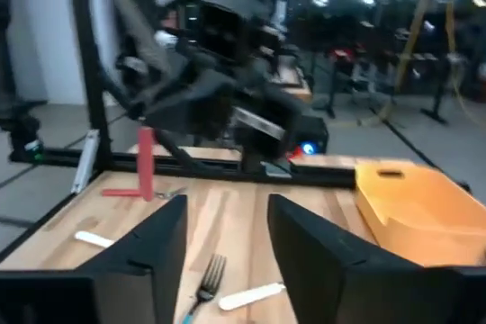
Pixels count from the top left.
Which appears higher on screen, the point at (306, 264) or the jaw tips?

The jaw tips.

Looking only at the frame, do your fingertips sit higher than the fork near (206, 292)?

Yes.

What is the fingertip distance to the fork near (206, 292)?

Around 0.319 m.

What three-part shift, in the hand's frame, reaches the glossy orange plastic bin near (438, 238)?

0.307 m right, then 0.186 m down, then 0.236 m forward.

